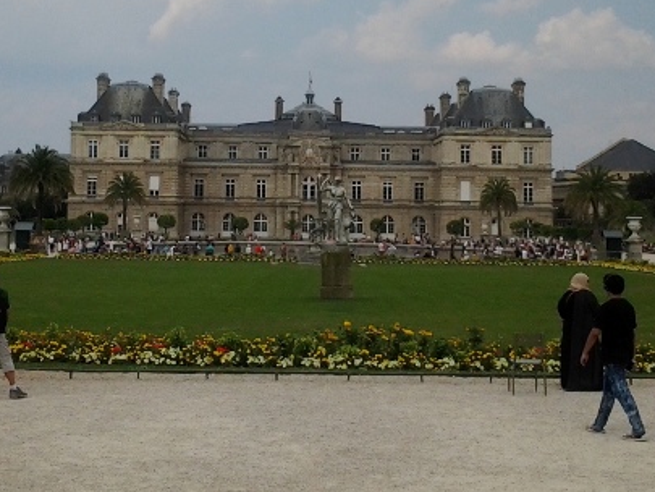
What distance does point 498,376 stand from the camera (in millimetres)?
14310

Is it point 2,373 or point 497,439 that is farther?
point 2,373

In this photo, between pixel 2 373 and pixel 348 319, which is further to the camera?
pixel 348 319

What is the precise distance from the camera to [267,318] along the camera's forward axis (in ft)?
67.5

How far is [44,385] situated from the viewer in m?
13.2

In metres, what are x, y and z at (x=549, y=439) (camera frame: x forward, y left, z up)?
(10.43, -2.15, -1.87)

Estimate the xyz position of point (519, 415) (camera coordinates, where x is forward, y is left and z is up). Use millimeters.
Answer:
(11714, -2097, -1845)

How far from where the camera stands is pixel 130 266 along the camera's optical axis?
41.0 meters

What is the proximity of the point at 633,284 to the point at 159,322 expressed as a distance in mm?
18917

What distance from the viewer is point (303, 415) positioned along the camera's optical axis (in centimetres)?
1149

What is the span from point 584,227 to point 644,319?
55.5 metres

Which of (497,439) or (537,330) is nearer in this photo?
(497,439)

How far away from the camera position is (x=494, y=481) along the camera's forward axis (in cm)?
869

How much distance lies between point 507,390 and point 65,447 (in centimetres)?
597

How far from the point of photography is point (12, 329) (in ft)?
54.1

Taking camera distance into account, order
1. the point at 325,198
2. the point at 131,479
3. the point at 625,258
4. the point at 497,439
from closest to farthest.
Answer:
the point at 131,479 → the point at 497,439 → the point at 325,198 → the point at 625,258

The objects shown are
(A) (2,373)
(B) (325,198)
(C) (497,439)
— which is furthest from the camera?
(B) (325,198)

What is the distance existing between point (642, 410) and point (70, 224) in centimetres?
6589

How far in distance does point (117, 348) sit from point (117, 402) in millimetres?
2844

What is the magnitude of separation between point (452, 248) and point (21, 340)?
38933 millimetres

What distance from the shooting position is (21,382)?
44.1 ft

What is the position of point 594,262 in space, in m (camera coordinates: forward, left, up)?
(49.33, -12.24, -0.77)

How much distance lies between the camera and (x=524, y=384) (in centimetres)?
1399
